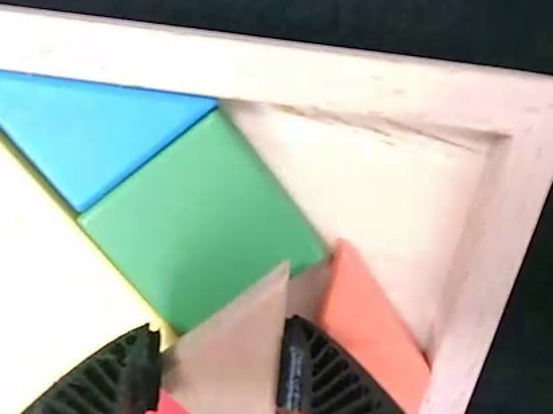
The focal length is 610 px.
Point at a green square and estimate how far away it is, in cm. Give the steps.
Pixel: (202, 224)
Edge pixels: (136, 287), (274, 179)
Size in pixels = sqrt((274 - 136)**2 + (287 - 179)**2) = 175 px
Actual size ~ 3.6 cm
Depth = focal length * actual size / size in pixels = 610 * 3.6 / 175 = 12.5 cm
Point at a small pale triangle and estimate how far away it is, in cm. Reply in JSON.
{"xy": [232, 383], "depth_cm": 11.8}
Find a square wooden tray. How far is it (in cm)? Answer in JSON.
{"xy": [235, 62], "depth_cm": 11.0}
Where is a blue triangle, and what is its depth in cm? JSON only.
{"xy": [81, 125], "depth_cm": 11.5}
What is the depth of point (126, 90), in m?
0.11
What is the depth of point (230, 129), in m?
0.11
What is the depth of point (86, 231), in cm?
12.2
